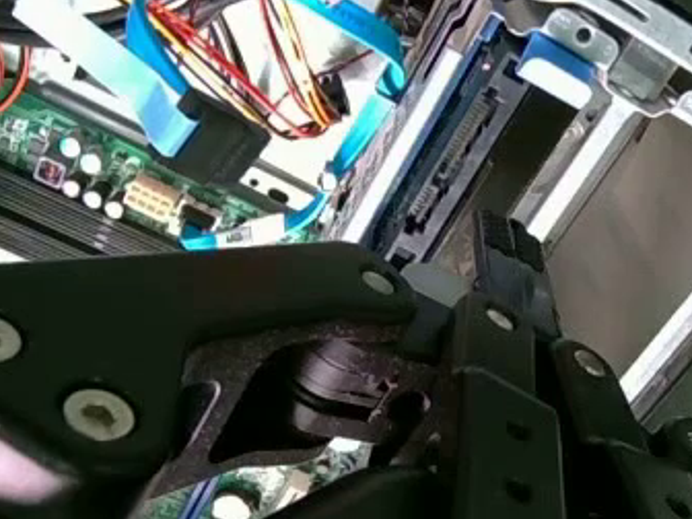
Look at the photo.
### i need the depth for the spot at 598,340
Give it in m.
0.282 m.

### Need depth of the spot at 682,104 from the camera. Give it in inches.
7.2 in.

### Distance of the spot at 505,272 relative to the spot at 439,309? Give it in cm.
2.9 cm.

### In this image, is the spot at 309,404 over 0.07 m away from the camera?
Yes.

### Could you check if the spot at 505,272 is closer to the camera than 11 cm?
No.

